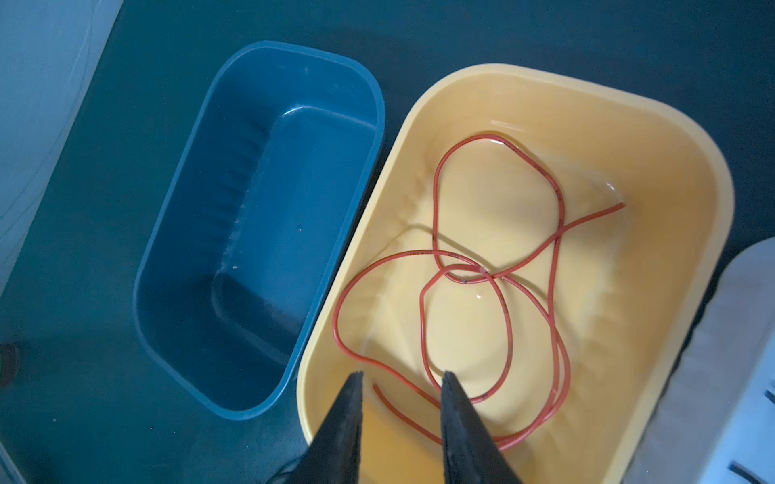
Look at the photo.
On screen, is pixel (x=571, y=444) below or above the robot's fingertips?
below
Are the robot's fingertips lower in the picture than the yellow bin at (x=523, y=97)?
yes
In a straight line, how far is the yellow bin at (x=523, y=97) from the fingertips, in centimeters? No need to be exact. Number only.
16
